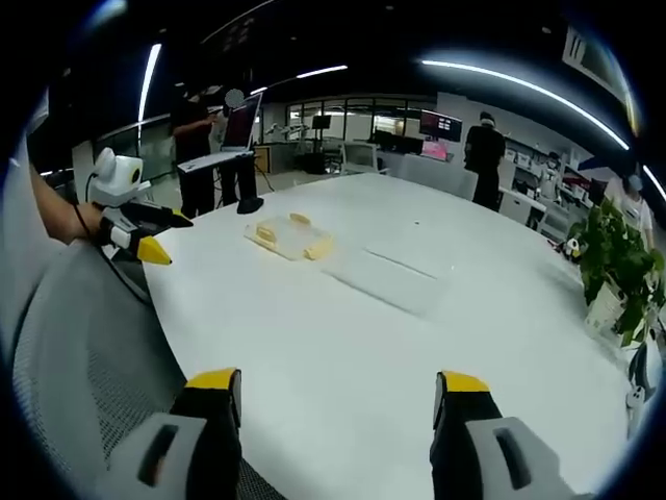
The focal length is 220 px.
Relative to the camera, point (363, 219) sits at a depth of 22 inches.
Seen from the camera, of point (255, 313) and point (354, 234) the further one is point (354, 234).
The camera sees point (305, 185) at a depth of 32 inches.
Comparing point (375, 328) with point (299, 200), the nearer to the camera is point (375, 328).
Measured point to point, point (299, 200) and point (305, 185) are 8 inches apart.
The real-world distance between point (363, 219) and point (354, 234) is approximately 4 inches.
